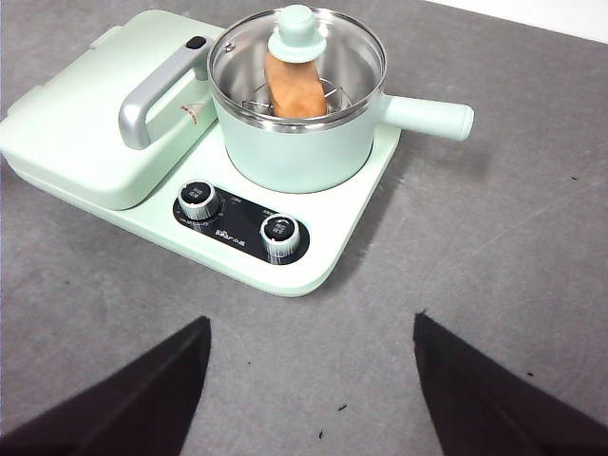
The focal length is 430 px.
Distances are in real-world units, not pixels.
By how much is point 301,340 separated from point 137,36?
38.4cm

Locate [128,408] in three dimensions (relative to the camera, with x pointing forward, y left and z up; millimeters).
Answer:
(78, 33, -33)

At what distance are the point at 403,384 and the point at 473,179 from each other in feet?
0.817

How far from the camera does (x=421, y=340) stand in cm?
11.5

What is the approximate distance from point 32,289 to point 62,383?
0.104 m

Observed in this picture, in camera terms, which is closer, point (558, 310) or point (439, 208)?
point (558, 310)

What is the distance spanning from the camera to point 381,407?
355 millimetres

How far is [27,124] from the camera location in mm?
411

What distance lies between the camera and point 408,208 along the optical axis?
467 mm

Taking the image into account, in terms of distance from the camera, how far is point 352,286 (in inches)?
16.35

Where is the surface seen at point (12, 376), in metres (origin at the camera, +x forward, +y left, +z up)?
(0.369, 0.257, -0.130)

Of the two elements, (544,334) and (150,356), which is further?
(544,334)

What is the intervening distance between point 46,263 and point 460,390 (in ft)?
1.474

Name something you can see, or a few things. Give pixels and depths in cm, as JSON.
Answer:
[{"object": "orange-brown potato", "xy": [295, 87], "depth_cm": 37.4}, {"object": "steamer", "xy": [295, 153], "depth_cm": 35.9}]

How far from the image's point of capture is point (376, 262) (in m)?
0.430

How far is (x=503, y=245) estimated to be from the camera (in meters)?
0.440

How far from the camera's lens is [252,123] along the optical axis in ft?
1.131
